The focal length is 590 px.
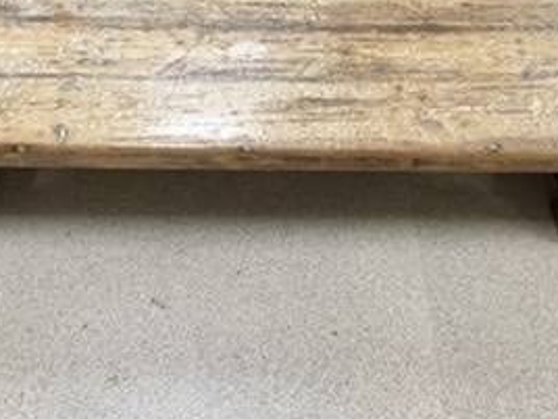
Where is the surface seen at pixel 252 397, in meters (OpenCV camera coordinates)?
(-0.05, 0.33, 1.15)

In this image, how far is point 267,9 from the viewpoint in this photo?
1.10m

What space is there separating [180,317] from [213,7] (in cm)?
62

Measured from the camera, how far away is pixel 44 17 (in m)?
1.07

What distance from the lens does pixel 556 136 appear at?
35.5 inches

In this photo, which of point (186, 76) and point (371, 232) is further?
point (371, 232)

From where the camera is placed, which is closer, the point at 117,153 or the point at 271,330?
the point at 117,153

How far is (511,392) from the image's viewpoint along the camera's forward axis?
3.80 ft

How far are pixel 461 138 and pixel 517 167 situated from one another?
0.32 ft

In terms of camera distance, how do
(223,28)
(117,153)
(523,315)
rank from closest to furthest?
1. (117,153)
2. (223,28)
3. (523,315)

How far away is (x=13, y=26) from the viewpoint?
1055 mm

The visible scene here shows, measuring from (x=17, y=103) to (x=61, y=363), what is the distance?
52 centimetres

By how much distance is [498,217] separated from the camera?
140 cm

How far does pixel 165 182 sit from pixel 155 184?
26 mm

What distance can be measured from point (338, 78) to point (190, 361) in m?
0.61

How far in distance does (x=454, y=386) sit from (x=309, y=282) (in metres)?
0.34

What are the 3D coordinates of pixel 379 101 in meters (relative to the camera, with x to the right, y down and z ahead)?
(0.17, -0.18, 0.95)

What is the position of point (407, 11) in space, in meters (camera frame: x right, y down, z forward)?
(0.25, -0.39, 1.10)

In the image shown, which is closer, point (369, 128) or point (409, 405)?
point (369, 128)

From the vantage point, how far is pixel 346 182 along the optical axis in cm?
147

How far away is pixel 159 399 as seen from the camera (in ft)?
3.77

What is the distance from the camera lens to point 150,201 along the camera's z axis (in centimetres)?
142

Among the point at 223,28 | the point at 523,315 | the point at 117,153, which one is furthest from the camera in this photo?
the point at 523,315
